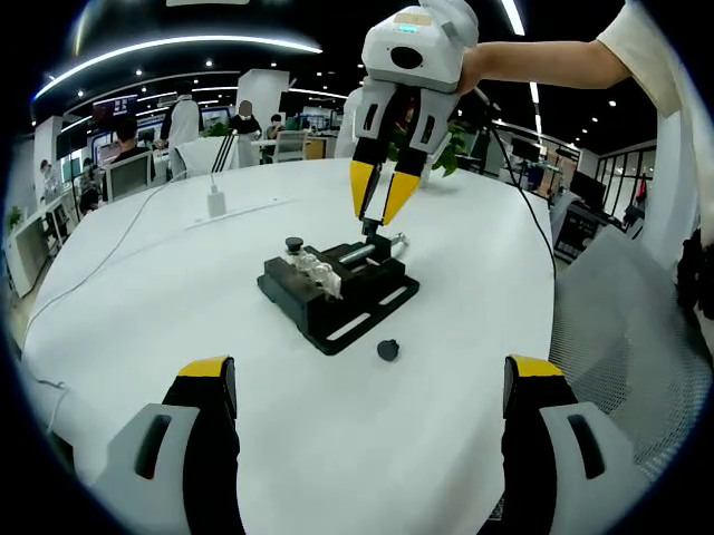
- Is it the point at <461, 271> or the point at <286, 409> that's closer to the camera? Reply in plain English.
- The closer one is the point at <286, 409>.
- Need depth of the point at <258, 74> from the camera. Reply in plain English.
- 3.769 m, roughly.
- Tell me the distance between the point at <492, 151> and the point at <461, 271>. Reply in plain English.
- 5.150 m or so.
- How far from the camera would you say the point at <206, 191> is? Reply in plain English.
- 0.595 m.
